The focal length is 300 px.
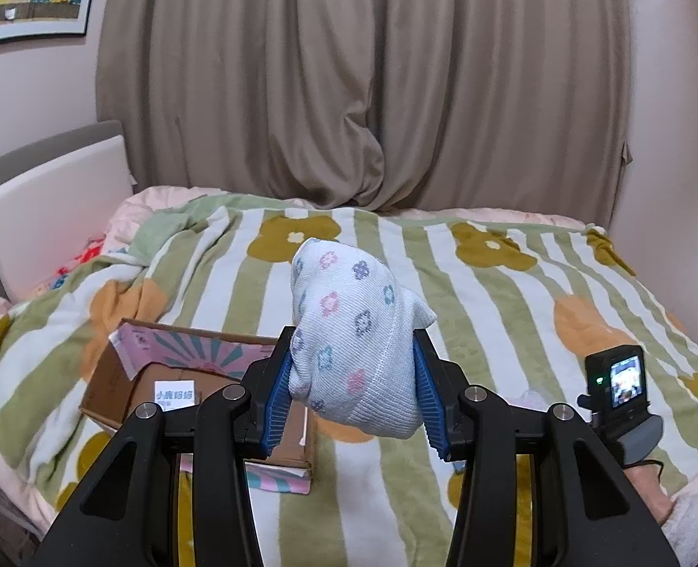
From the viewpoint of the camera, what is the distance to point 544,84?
776 mm

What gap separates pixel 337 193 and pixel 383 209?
178 mm

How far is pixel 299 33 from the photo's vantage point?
27.64 inches

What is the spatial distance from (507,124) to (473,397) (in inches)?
45.89

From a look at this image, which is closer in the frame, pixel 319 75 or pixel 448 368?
pixel 448 368

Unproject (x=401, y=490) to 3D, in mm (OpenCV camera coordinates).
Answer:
(62, 261, 311)

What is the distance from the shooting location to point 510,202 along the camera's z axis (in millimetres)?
1060

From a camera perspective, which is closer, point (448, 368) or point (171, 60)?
point (448, 368)

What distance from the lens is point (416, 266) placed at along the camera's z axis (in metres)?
0.74

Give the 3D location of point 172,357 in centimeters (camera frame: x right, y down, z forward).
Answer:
(-27.9, 12.3, 41.6)

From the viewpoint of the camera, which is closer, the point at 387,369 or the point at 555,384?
the point at 387,369

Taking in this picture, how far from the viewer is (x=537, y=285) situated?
23.29 inches

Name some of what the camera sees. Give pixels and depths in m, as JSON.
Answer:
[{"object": "white flowered sock", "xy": [351, 337], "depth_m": 0.096}]

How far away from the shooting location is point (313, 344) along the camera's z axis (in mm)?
96

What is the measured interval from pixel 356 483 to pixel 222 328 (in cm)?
36.3

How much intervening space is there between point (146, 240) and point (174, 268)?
0.14 metres

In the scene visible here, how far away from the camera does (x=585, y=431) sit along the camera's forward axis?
0.175 feet

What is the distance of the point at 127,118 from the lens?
0.86 metres
